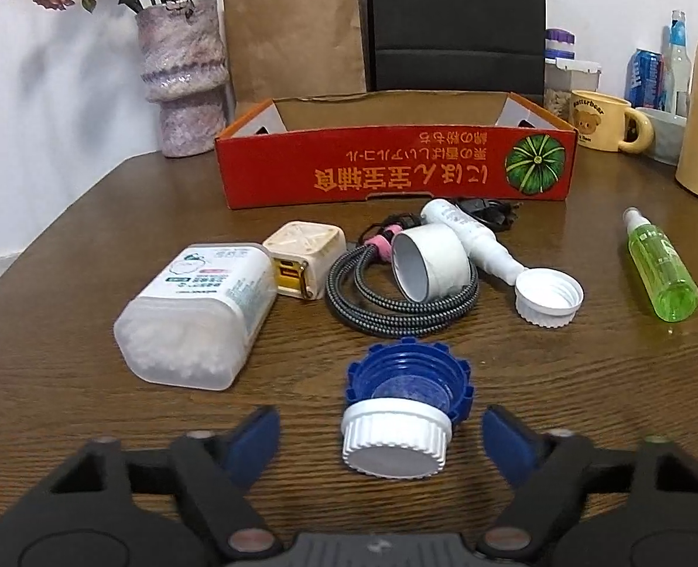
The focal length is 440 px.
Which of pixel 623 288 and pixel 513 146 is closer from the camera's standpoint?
pixel 623 288

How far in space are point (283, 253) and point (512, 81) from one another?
0.504 metres

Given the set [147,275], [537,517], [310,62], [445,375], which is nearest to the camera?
[537,517]

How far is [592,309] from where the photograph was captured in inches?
9.46

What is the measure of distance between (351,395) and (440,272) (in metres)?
0.089

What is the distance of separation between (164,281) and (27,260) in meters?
0.298

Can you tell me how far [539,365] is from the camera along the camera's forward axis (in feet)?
0.678

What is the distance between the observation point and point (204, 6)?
1.681 ft

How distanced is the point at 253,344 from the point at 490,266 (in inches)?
5.84

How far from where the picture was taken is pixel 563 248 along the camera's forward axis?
30.5 centimetres

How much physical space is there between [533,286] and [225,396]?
179 mm

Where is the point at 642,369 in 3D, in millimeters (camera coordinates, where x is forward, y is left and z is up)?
(193, -157, -45)

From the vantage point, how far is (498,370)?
0.207 meters

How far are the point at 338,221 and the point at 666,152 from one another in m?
0.506

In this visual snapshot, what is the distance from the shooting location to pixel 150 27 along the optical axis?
1.626 feet

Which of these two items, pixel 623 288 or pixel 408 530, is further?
pixel 623 288

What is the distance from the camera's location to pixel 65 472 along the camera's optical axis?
0.075 meters

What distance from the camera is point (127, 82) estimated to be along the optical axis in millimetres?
645

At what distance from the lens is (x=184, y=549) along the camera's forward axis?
5.3 cm

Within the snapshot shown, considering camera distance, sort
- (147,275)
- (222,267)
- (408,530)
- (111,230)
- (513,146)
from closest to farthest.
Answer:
(408,530), (222,267), (147,275), (513,146), (111,230)

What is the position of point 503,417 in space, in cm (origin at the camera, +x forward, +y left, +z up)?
(12.1, -4.6, -4.0)

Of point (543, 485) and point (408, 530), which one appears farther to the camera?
point (408, 530)

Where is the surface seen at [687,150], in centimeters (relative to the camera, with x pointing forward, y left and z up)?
(40.2, -41.2, 17.2)
